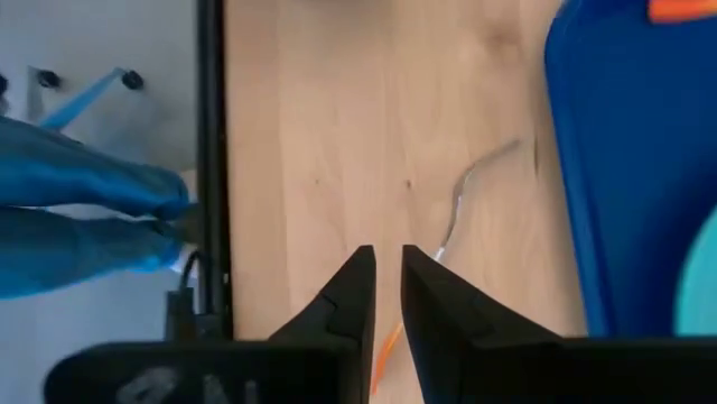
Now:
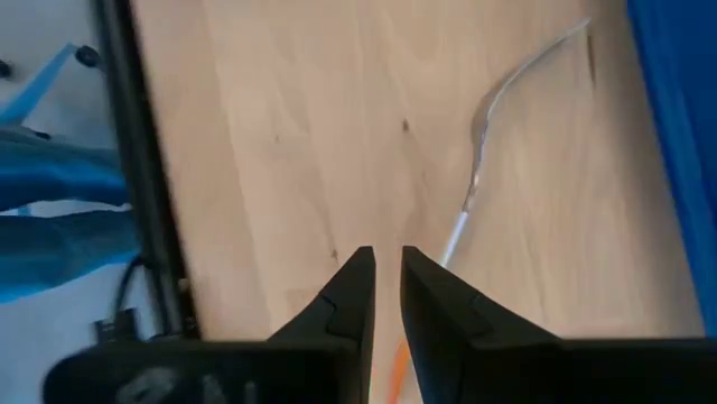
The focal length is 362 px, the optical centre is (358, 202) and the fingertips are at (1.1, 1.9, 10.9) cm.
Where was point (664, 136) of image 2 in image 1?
[572, 211]
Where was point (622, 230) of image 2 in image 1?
[547, 281]
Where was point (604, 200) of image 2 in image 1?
[537, 257]
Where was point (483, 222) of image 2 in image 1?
[454, 259]
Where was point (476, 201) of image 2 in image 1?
[451, 244]
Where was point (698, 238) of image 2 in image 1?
[590, 291]
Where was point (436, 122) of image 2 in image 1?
[430, 185]
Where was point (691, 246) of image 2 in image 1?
[587, 297]
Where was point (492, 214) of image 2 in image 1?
[461, 254]
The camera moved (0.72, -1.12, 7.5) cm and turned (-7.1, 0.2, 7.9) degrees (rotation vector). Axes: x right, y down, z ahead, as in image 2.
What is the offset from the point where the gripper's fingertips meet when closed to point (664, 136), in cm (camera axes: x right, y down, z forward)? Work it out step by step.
Same point in image 1: (572, 211)
Lens distortion: small
Without the rotation = (572, 211) rotated by (7.1, -0.2, -7.9) degrees = (568, 136)
Disparity in x = 568 - 664 = -96 px
Pixels from centre = 568 - 358 = 210 px
Depth = (focal length * move right - pixels from centre * move ahead) / disparity = (362 * 0.72 - 210 * 7.5) / (-96) = (260.64 - 1575) / (-96) = -1314.36 / (-96) = 13.7 cm
Right of the camera: about 11.8 cm
Down from the camera: about -2.5 cm
From the fingertips = (right, down, depth) - fingertips = (11.8, -2.5, 13.7) - (1.1, 1.9, 10.9) = (10.7, -4.4, 2.8) cm
Between the fingers? no
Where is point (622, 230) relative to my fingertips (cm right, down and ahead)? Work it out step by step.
Same point in image 1: (547, 281)
Lens distortion: small
Without the rotation = (547, 281) rotated by (7.1, -0.2, -7.9) degrees = (549, 209)
Disparity in x = 549 - 622 = -73 px
Pixels from centre = 549 - 358 = 191 px
Depth = (focal length * move right - pixels from centre * move ahead) / disparity = (362 * 0.72 - 191 * 7.5) / (-73) = (260.64 - 1432.5) / (-73) = -1171.86 / (-73) = 16.1 cm
Right of the camera = (x - centre x) * depth / focal length = (622 - 358) * 16.1 / 362 = 11.7 cm
Down from the camera = (y - centre y) * depth / focal length = (230 - 202) * 16.1 / 362 = 1.2 cm
From the fingertips = (right, down, depth) - fingertips = (11.7, 1.2, 16.1) - (1.1, 1.9, 10.9) = (10.6, -0.7, 5.2) cm
Between the fingers? no
